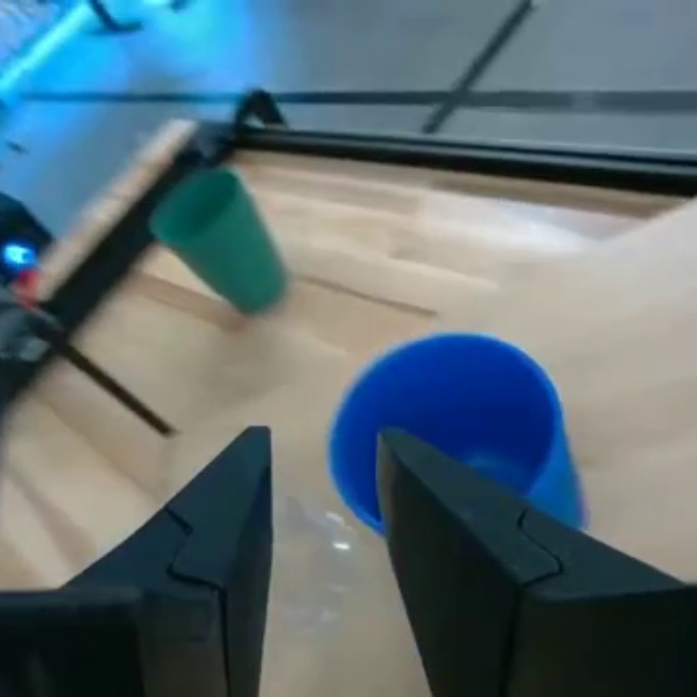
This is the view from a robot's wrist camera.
Is the dark green cup @ column 225, row 237 at a distance of less than 90 cm from the tips of the gripper fingers? (Y/N)
Answer: Y.
